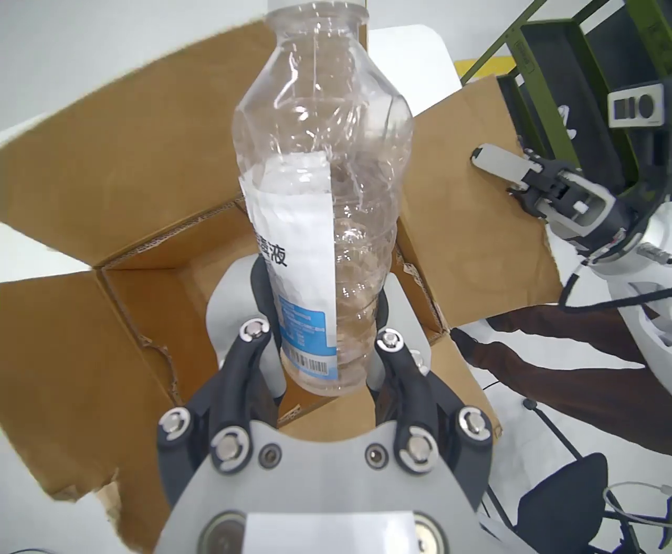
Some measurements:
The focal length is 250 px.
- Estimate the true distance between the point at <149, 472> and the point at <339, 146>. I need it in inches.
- 10.3 inches
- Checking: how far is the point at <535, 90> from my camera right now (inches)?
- 29.9 inches
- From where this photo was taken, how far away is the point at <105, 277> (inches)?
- 9.4 inches
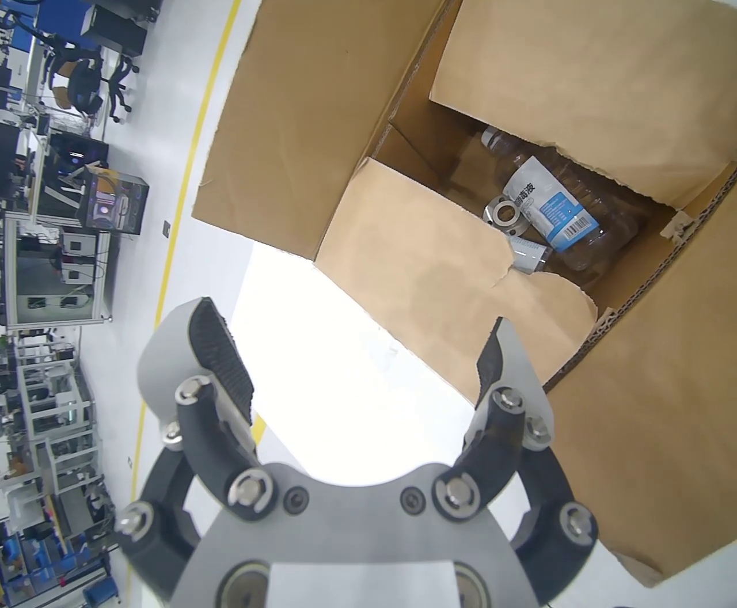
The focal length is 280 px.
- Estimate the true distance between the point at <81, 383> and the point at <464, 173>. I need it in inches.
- 208.6 inches
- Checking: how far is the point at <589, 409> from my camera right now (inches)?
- 6.8 inches
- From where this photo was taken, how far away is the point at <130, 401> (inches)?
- 105.1 inches
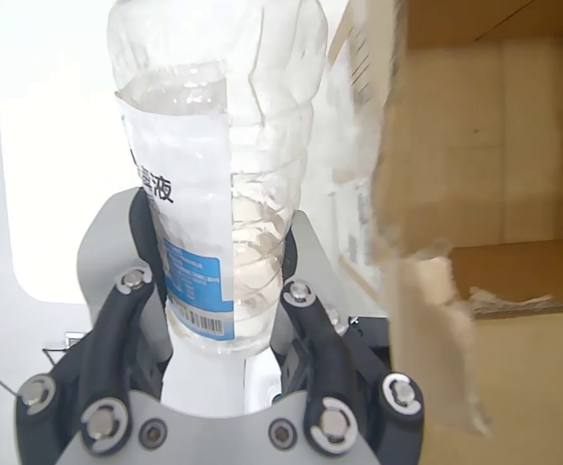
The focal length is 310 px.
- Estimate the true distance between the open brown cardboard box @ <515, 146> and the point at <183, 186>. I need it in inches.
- 14.0 inches
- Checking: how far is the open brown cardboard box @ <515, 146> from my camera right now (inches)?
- 12.8 inches
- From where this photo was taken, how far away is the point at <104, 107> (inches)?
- 13.2 inches
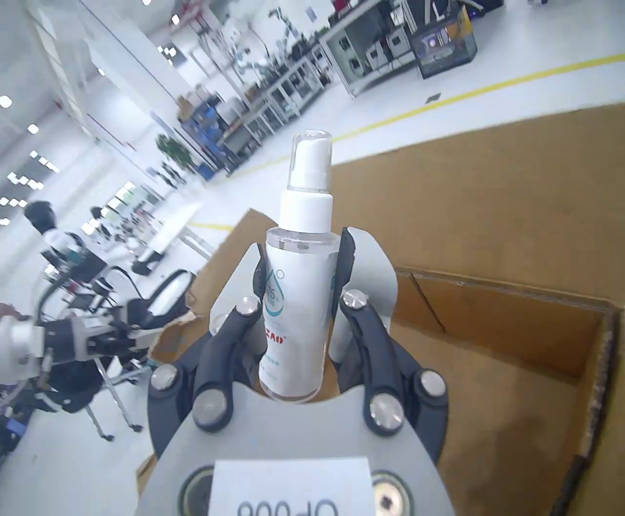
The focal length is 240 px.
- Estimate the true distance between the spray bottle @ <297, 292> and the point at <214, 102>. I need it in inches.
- 272.9 inches
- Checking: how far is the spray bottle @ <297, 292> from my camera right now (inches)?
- 4.4 inches
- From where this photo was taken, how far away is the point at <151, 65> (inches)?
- 198.9 inches
